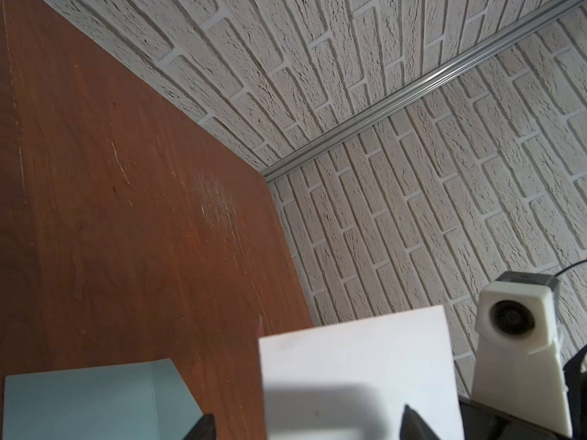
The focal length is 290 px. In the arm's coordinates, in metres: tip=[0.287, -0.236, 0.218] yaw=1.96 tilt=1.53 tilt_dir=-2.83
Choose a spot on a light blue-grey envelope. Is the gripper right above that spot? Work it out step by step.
Light blue-grey envelope: at (96, 424)
Spot straight below the gripper: (308, 427)
Gap right in the image: about 0.030 m, after correcting for the viewing angle (in raw pixels, the point is left of the landing spot)
Gap up in the image: about 0.078 m
Image right, in the arm's axes = (cos(yaw), sin(yaw)) = (cos(1.96), sin(1.96)) = (-0.379, 0.925)
Image up, in the arm's axes = (-sin(yaw), cos(yaw)) = (-0.925, -0.379)
Move = gap right * image right + gap up * image up = 0.030 * (-0.379, 0.925) + 0.078 * (-0.925, -0.379) = (-0.084, -0.002) m
Goal = tip + move = (0.287, -0.236) + (-0.084, -0.002) = (0.203, -0.238) m
Distance to move = sqrt((-0.084)^2 + (-0.002)^2) = 0.084 m
Lined up (within 0.02 m)? 0.084 >= 0.02, so no
